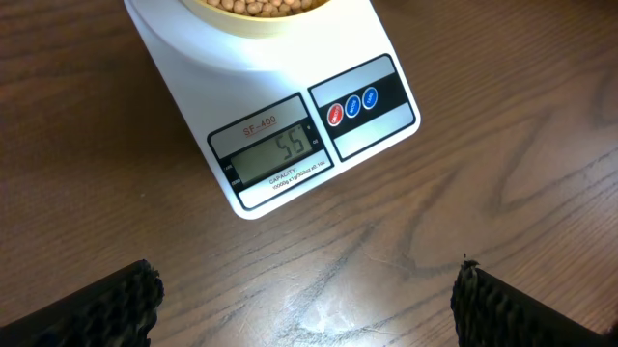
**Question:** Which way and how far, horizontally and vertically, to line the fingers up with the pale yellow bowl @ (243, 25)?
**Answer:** 3.3 cm to the left, then 7.0 cm up

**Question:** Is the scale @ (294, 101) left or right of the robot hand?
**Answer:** Left

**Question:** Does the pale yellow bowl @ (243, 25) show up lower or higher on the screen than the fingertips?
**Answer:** Higher

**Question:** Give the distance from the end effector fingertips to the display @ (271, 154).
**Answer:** 12.1 cm

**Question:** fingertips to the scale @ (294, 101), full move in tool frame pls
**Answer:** 1.1 cm to the left, then 2.4 cm up, then 13.6 cm forward

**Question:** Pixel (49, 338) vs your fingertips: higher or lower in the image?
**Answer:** Lower

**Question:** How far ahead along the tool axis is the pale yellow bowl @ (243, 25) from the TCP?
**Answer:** 9.9 cm

